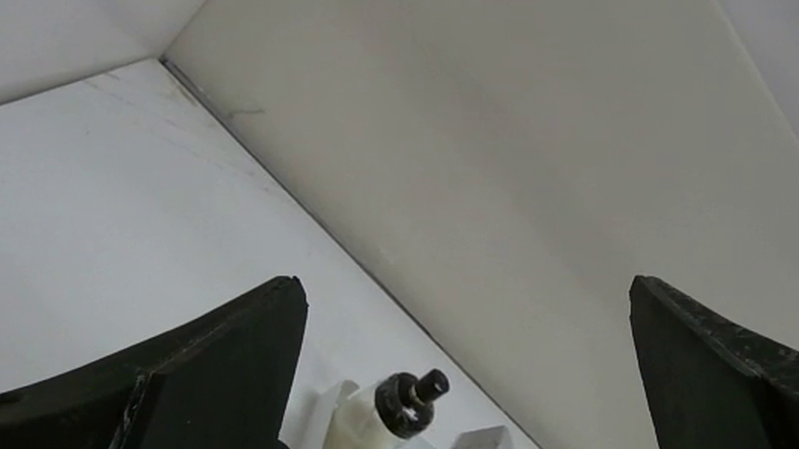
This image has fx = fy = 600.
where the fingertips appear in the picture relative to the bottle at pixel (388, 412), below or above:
above
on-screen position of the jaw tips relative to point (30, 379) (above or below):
above
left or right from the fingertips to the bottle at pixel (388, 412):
left
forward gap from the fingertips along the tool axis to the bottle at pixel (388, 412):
12 cm
